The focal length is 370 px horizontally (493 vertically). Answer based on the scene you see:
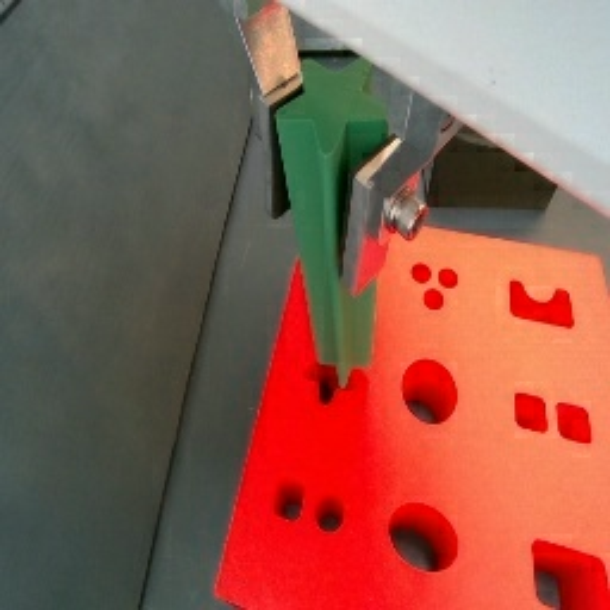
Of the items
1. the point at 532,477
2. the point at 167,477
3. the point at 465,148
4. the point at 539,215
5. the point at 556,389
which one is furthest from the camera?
the point at 539,215

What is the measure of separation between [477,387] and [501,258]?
0.091m

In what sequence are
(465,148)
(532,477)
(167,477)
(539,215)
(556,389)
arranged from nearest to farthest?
(532,477)
(556,389)
(167,477)
(465,148)
(539,215)

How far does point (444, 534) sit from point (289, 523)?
92mm

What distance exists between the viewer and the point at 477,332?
0.262 m

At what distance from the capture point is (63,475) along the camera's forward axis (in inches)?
9.09

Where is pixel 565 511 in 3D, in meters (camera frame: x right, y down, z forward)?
(0.151, 0.086, 0.208)

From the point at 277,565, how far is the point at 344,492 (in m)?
0.049

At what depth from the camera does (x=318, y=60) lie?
1.732 feet

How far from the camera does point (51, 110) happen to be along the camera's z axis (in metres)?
0.286

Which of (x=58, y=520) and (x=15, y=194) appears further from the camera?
(x=15, y=194)

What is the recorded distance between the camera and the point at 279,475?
0.229m

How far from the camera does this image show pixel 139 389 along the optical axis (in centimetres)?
28.0

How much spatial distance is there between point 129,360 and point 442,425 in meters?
0.224

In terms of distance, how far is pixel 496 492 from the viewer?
0.215 metres

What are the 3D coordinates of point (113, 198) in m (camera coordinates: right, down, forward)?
(-0.152, -0.067, 0.305)

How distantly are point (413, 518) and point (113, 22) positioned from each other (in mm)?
407

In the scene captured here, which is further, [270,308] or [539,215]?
[539,215]

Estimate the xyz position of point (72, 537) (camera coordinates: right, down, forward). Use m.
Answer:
(-0.138, 0.106, 0.227)

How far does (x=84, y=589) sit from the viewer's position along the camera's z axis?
0.224 meters

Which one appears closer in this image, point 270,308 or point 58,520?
point 58,520

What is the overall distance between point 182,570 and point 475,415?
21.1 centimetres

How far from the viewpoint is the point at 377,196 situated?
10.8 cm
